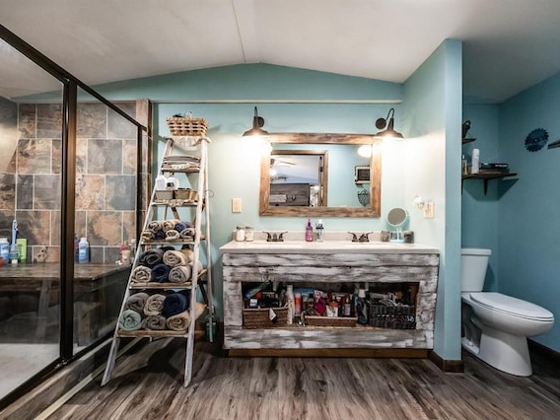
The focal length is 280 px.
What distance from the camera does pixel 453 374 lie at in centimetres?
185

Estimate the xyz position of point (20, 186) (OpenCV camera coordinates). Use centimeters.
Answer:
(-210, -19, 218)

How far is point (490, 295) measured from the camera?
2.13 m

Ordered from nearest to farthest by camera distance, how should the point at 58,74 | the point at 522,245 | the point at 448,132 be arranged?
the point at 58,74
the point at 448,132
the point at 522,245

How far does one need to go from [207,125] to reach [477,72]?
2.21 m

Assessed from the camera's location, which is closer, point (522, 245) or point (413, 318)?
point (413, 318)

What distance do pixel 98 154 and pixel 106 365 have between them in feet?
5.43

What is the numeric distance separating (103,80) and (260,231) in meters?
1.89

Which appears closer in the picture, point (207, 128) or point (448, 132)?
point (448, 132)

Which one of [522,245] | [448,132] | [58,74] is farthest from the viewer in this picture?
[522,245]

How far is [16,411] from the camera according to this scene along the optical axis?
1.21m

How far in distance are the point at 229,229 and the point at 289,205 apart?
0.58m

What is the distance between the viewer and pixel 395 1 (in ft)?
5.39

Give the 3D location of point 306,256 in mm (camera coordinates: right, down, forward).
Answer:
(181, 328, 1952)

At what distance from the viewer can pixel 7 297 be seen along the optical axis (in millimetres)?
1915

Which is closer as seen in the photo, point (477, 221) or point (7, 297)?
point (7, 297)

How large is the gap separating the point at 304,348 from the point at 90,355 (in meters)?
1.39

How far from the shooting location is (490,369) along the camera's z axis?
1.92 metres

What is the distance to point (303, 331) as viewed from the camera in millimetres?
1980

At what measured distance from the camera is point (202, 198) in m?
2.10

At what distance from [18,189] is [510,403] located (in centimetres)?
365

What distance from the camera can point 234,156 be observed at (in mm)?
2506

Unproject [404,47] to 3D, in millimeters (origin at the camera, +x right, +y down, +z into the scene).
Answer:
(911, -1188, 2061)
